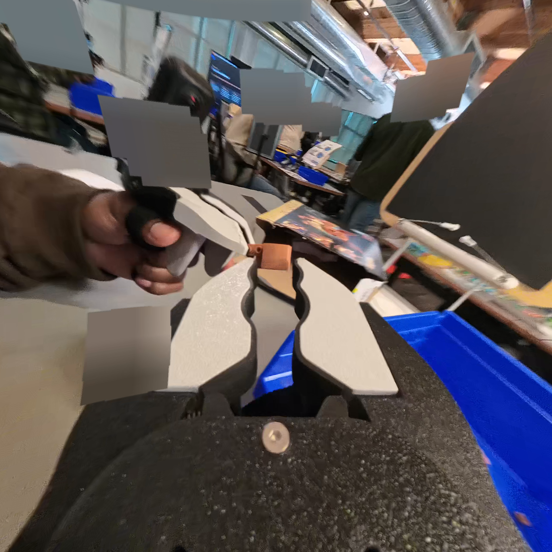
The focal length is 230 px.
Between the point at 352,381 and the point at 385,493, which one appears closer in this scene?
the point at 385,493

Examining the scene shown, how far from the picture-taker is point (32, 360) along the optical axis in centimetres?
19.1

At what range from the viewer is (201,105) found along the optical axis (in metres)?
0.200

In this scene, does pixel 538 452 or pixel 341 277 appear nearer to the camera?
pixel 538 452

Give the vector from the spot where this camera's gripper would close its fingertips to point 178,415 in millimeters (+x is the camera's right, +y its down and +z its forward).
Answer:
(-23, 43, -87)

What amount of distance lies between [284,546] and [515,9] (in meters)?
5.618

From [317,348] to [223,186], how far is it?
2.652 ft

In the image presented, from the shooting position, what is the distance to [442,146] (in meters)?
0.460

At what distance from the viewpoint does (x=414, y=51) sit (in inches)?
164.81

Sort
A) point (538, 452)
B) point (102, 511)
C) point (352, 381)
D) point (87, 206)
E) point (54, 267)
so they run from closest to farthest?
point (102, 511) → point (352, 381) → point (87, 206) → point (54, 267) → point (538, 452)

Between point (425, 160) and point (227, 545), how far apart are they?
1.996 feet

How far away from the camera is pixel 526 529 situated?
219 millimetres

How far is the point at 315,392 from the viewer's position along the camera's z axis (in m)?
0.072

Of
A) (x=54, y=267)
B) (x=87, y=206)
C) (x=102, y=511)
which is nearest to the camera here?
(x=102, y=511)

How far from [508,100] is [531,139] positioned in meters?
0.098

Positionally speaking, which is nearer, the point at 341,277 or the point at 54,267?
the point at 54,267

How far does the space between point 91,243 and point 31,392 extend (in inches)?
4.87

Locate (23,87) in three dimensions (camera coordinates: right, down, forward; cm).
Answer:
(-150.1, -112.3, 137.8)

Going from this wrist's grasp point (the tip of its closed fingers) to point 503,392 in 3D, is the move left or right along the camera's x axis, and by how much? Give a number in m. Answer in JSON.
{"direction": "right", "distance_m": 0.273}

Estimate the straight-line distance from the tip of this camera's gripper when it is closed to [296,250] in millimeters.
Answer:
422

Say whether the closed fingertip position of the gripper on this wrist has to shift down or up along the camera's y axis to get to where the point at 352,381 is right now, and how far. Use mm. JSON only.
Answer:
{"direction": "down", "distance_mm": 39}

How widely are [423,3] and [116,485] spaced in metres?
4.133

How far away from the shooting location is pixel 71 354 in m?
0.205

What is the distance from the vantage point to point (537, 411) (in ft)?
0.830

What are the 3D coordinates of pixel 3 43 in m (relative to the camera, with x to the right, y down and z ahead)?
(-1.455, -1.238, 1.235)

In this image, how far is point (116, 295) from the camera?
273mm

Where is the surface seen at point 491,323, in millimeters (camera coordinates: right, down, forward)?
(1227, 271, 1320)
